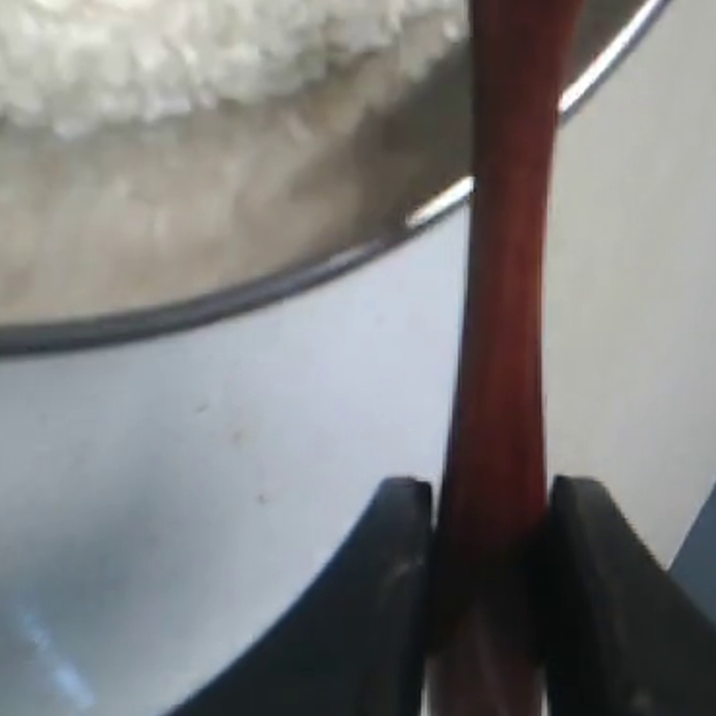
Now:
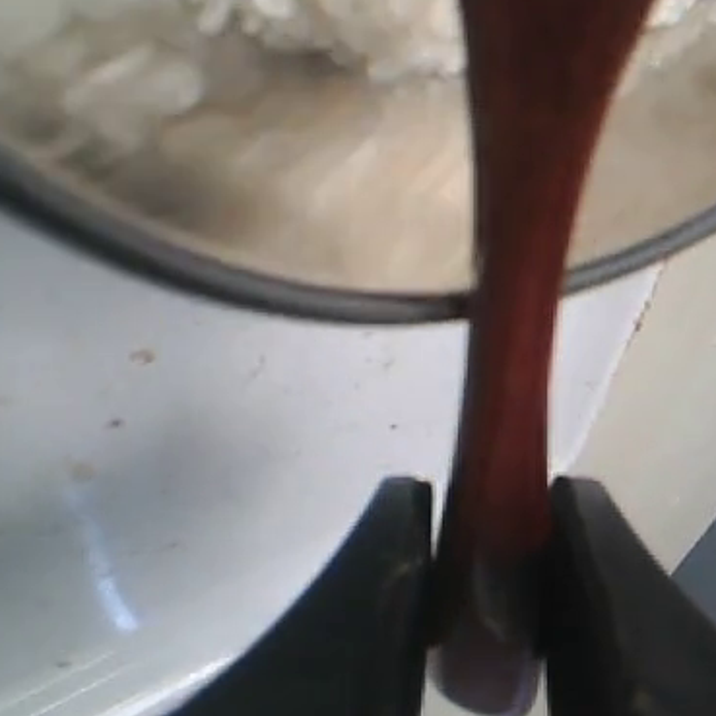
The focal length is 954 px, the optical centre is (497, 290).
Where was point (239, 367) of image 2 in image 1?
[64, 457]
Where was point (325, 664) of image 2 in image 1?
on the gripper
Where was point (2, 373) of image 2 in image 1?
out of view
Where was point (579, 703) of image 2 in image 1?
on the gripper
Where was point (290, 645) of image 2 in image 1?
on the gripper
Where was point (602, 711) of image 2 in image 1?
on the gripper
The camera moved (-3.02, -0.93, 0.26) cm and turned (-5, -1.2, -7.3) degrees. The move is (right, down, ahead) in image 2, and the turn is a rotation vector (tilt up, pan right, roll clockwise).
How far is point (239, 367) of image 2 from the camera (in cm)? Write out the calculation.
In image 1: (64, 457)
Lens distortion: small
Without the rotation = (64, 457) rotated by (5, 1.2, 7.3) degrees = (79, 318)
Shift in x = 79 − 239 = -160 px
Pixels from centre = 79 − 497 = -418 px
Depth = (focal length × move right − pixels from centre × move ahead) ÷ shift = (954 × (-3.02) − (-418) × 0.26) ÷ (-160) = (-2881.08 − (-108.68)) ÷ (-160) = -2772.4 ÷ (-160) = 17.3 cm
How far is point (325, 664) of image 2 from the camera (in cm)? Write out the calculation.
In image 1: it moves with the camera, so can't triangulate
Estimated depth ≈ 7.5 cm
